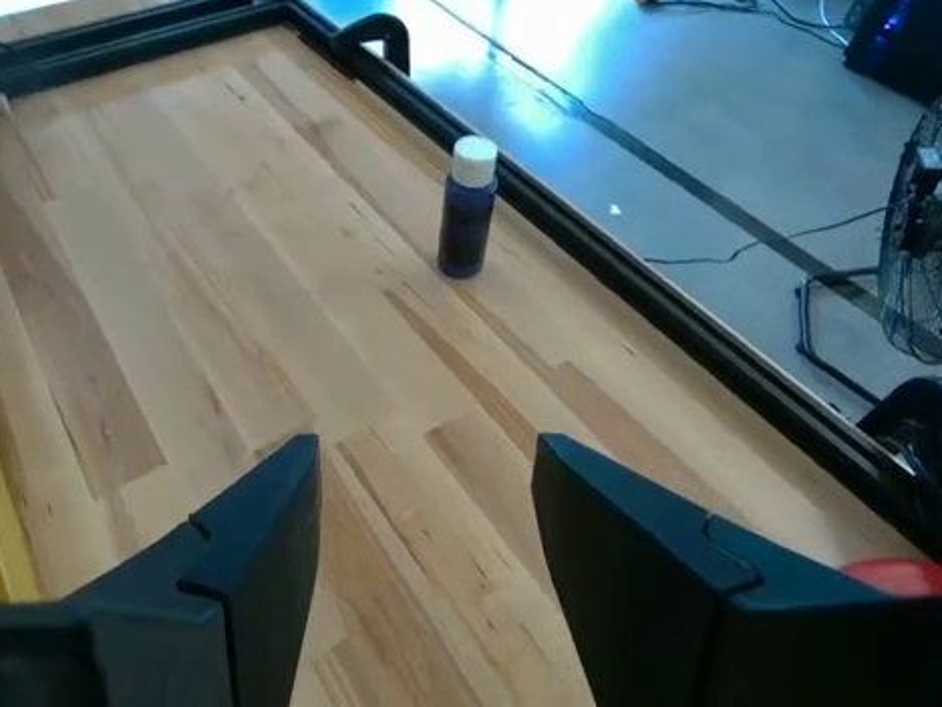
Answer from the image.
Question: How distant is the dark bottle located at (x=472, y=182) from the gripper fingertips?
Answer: Roughly 0.329 m.

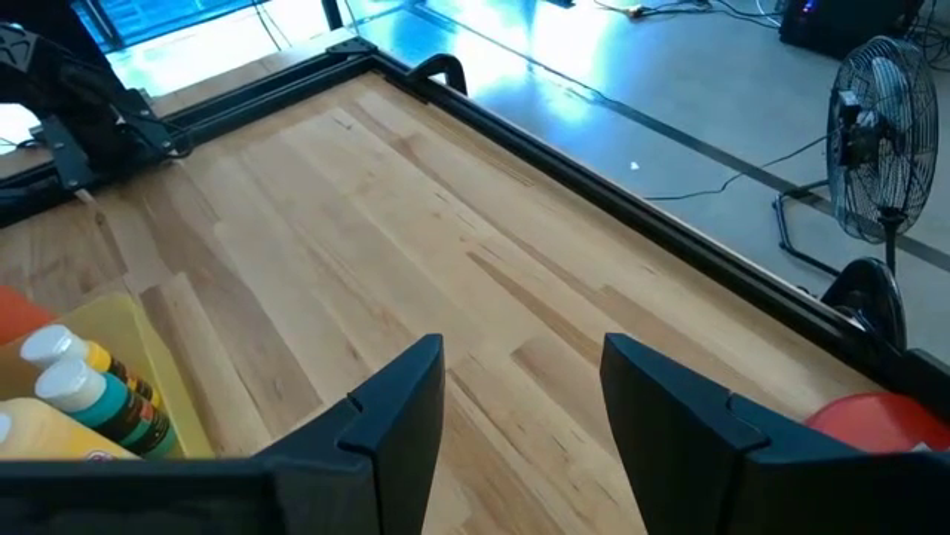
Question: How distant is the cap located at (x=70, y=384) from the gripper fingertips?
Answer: Roughly 0.315 m.

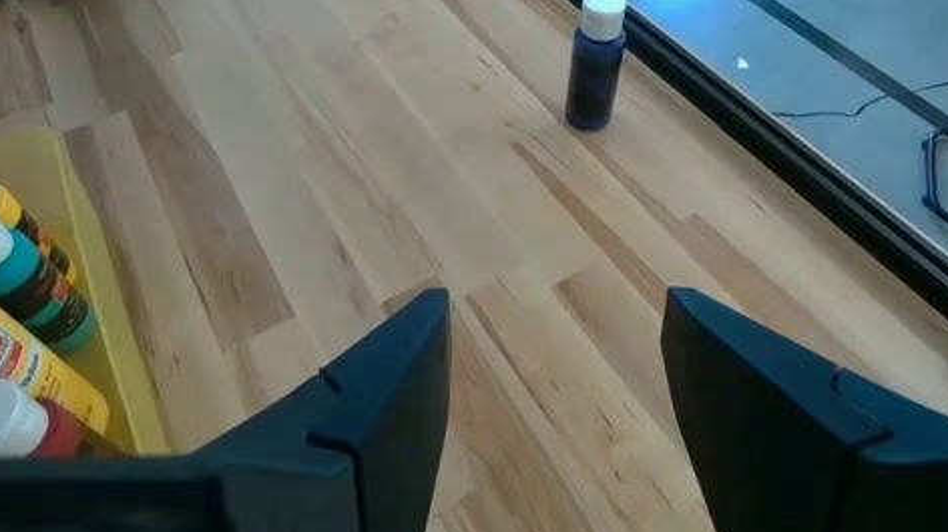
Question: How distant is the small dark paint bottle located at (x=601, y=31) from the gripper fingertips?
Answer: Roughly 0.326 m.

